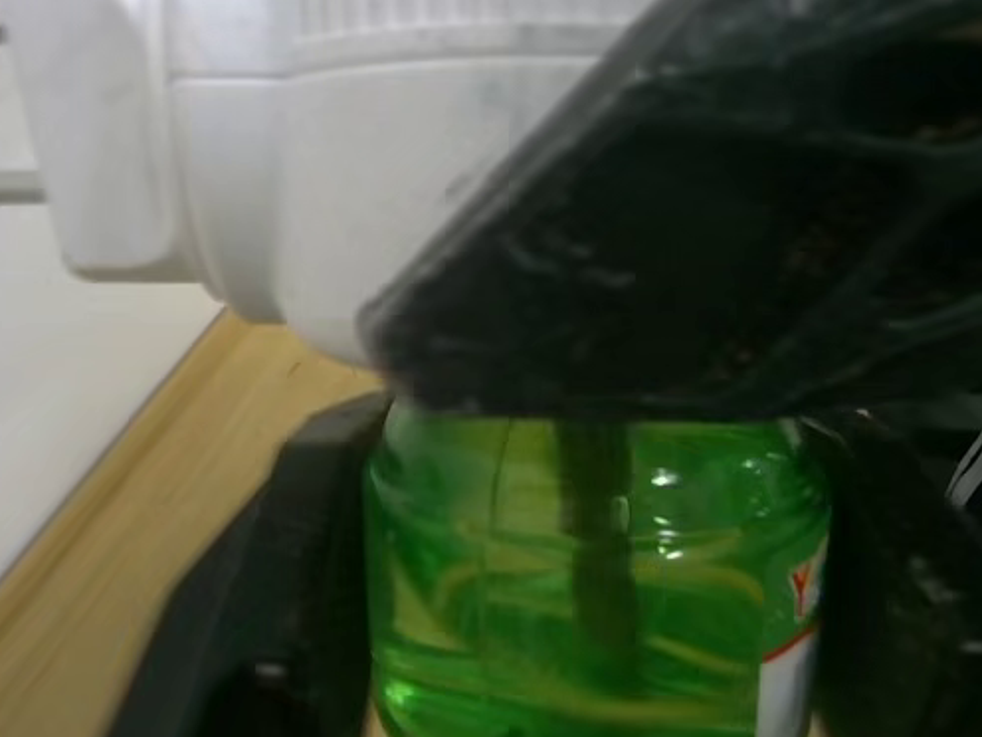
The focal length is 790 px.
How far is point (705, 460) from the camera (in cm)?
6.4
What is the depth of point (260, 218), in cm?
5.6
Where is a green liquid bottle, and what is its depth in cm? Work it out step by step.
Pixel: (545, 625)
Edge pixels: (371, 609), (814, 629)
Size in pixels = √((814 − 371)² + (629 − 609)²) = 443 px
Physical size ≈ 3.8 cm
Distance = focal length × physical size / size in pixels = 790 × 3.8 / 443 = 6.8 cm
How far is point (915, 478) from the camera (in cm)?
6.7
